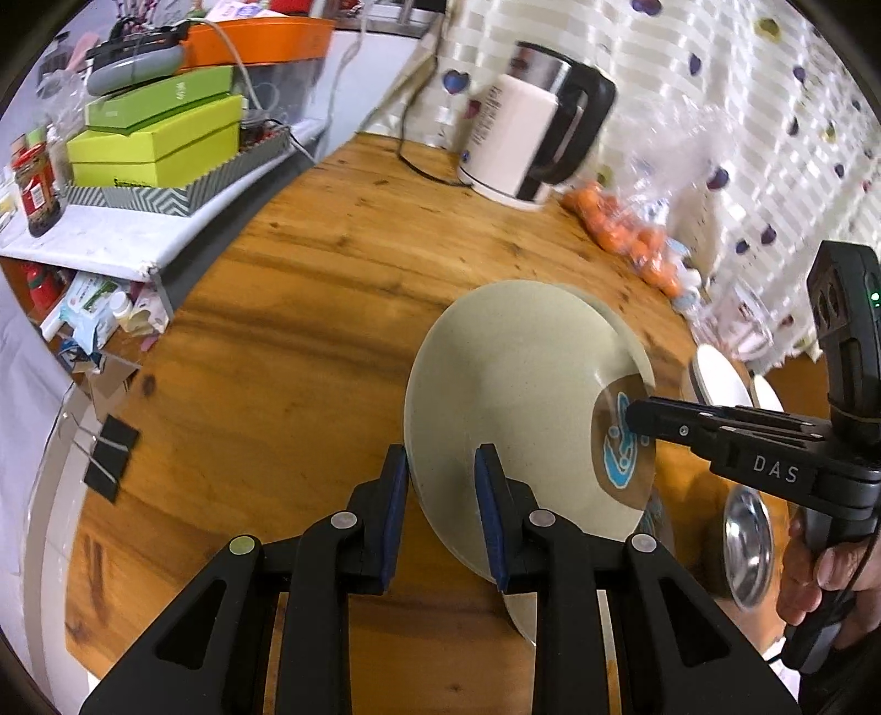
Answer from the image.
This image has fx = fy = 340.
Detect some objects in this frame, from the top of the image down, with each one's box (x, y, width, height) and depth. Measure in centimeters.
1. white electric kettle: [458, 42, 158, 168], 32.0 cm
2. white bowl: [681, 344, 72, 63], 25.1 cm

